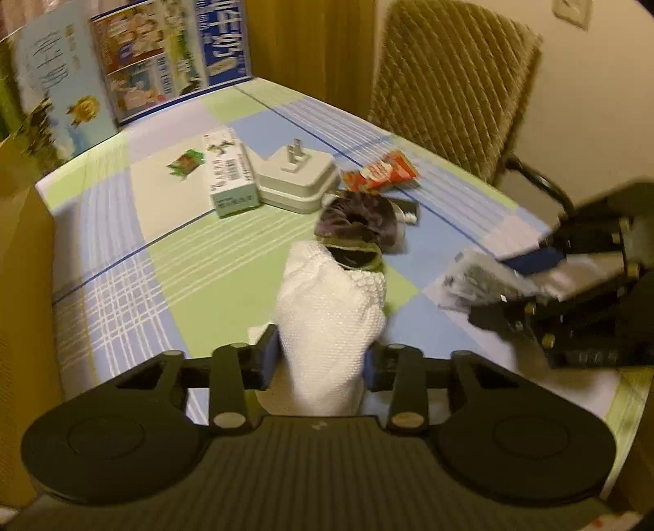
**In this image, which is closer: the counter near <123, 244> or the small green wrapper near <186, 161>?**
counter

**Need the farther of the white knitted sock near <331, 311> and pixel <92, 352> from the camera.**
pixel <92, 352>

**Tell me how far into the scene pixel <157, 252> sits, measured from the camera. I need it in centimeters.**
23.1

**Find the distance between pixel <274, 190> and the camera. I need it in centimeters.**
25.7

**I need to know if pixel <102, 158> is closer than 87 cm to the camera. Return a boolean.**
true

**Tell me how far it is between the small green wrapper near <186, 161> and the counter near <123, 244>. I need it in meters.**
0.120

